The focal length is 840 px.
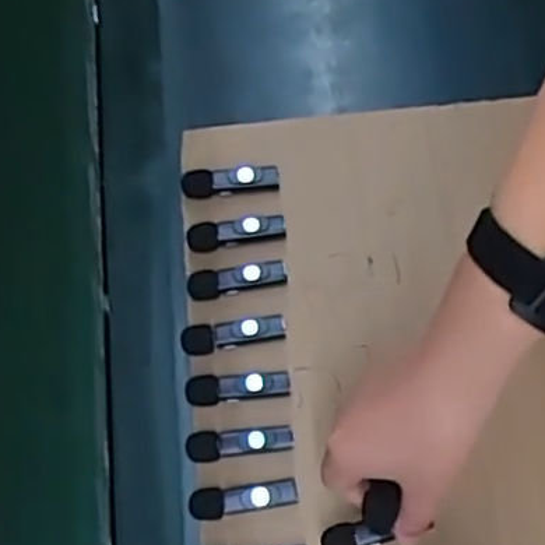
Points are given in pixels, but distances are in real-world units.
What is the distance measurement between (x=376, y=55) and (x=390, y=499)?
0.365 m

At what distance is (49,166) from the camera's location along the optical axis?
2.101 feet

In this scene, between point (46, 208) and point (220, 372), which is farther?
point (46, 208)

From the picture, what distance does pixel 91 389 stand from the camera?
605mm

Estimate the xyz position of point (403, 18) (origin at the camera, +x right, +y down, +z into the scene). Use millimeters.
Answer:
(102, -197, 668)

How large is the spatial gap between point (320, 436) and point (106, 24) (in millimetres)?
396

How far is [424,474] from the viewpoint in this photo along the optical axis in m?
0.410

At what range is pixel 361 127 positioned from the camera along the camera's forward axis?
58.2 centimetres

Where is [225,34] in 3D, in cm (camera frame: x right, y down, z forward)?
(-3.6, -18.6, 67.4)

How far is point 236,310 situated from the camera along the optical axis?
54.4 centimetres

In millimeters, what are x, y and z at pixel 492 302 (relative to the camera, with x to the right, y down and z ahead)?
(99, 14, 376)

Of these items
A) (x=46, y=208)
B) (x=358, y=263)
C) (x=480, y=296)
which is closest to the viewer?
(x=480, y=296)

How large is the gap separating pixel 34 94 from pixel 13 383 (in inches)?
8.98

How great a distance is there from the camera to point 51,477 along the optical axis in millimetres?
597

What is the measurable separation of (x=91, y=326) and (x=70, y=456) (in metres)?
0.094

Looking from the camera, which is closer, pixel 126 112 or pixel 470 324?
pixel 470 324

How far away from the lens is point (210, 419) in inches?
20.56

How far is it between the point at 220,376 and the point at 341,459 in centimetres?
11.8

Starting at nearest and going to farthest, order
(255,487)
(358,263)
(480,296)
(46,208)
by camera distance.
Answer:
(480,296) → (255,487) → (358,263) → (46,208)

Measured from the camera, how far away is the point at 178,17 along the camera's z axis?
0.680 meters

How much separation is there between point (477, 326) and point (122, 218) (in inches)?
13.16

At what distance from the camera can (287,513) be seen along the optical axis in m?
0.501

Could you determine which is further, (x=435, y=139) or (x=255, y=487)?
(x=435, y=139)
